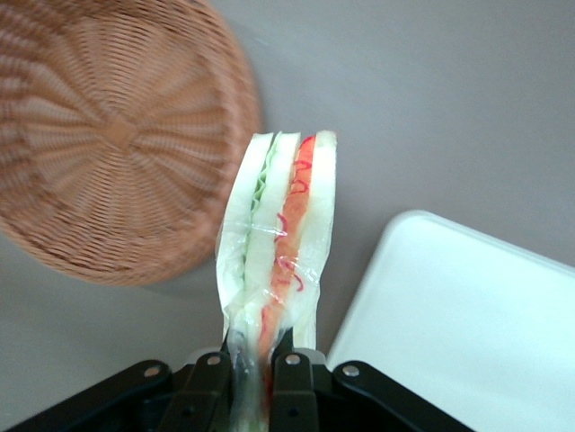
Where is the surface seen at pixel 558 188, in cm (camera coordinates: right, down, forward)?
(26.6, -3.2, 34.3)

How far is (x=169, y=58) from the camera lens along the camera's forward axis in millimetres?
330

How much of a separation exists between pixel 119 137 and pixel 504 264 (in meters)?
0.417

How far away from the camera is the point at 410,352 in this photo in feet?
1.280

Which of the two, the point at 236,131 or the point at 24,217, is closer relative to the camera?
the point at 236,131

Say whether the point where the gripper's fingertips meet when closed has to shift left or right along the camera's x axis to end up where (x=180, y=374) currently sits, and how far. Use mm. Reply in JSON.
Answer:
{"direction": "left", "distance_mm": 25}

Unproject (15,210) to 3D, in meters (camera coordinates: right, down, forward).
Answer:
(-0.275, -0.011, 0.348)

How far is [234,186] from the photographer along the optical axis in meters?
0.156

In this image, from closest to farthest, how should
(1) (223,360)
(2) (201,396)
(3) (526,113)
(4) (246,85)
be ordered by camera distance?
(2) (201,396) → (1) (223,360) → (4) (246,85) → (3) (526,113)

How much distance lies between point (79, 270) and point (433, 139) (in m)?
0.372

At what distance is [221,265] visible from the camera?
0.139 m

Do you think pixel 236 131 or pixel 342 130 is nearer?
pixel 236 131

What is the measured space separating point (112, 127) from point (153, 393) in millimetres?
318

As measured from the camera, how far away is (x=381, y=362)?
396 mm

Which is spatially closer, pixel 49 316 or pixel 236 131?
pixel 236 131

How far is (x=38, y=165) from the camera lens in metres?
0.365

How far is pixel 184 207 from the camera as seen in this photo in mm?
360

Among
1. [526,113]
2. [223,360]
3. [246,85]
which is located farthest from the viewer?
[526,113]

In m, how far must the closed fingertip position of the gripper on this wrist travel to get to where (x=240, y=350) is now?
0.036

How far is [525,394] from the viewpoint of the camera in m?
0.390

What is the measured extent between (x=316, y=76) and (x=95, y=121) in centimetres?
22.7

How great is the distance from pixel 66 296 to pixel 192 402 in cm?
40.5

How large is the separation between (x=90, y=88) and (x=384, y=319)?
389 millimetres

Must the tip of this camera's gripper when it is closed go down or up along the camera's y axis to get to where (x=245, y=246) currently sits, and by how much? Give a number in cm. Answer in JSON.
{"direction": "up", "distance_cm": 4.2}

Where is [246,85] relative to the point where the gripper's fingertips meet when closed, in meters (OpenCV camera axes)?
(-0.024, -0.164, 0.124)

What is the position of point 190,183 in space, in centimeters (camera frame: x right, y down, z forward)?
(-10.1, -3.8, 35.3)

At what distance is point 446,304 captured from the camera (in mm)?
375
